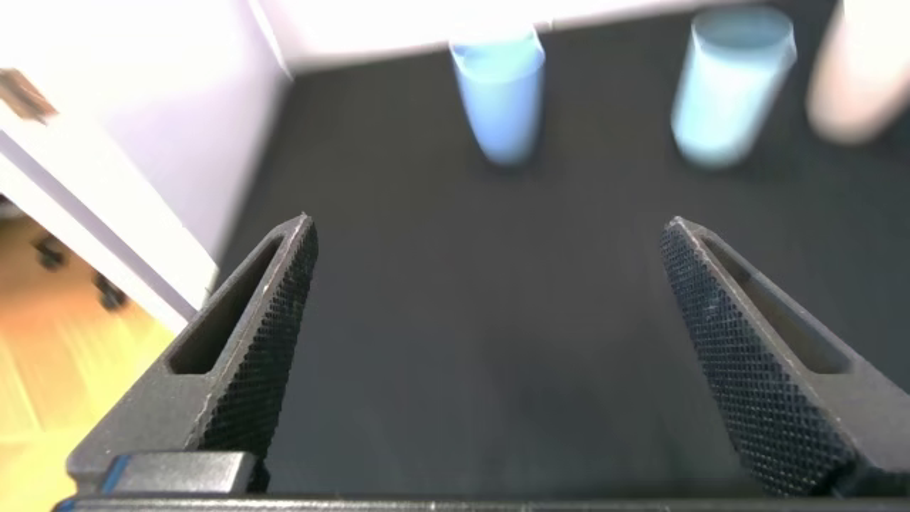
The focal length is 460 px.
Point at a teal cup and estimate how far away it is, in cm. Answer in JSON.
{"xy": [730, 83], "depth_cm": 36.0}
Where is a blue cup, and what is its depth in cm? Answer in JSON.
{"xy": [499, 93], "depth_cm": 40.2}
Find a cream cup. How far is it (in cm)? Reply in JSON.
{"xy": [868, 71], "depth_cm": 36.3}
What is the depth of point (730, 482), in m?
0.262
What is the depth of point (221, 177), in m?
0.491
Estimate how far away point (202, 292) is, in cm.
47.7
